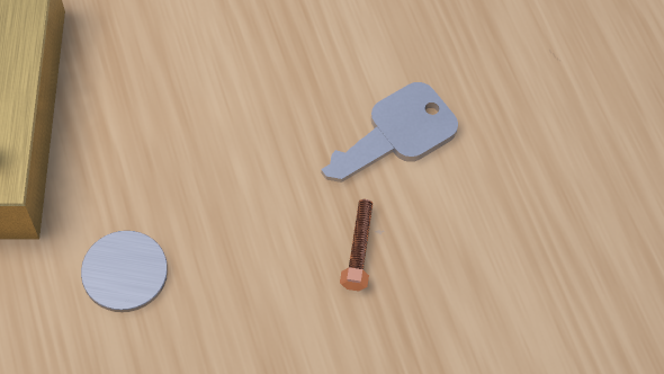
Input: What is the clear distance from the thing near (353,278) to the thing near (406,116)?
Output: approximately 0.8 centimeters
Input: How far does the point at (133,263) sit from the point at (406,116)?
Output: approximately 8.5 centimeters
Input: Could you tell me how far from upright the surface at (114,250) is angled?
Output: approximately 90 deg
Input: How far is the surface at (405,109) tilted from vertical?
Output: approximately 90 deg
